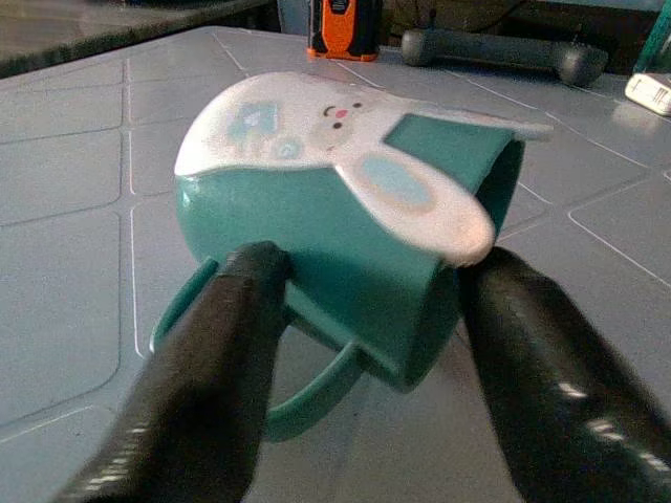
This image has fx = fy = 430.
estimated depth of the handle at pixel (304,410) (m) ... 0.111
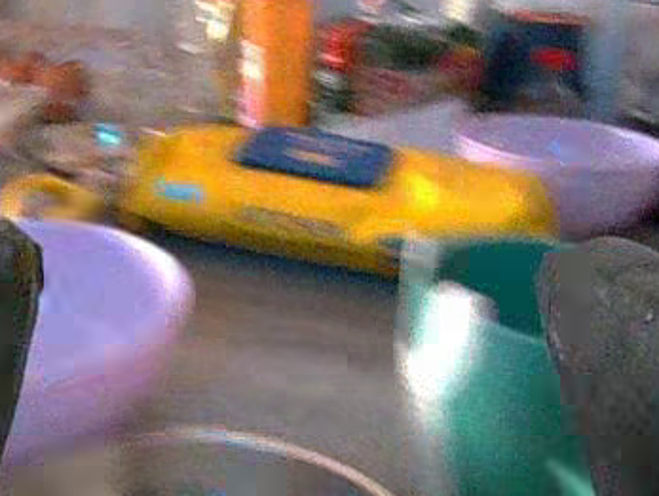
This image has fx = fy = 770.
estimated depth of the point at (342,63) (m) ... 0.600
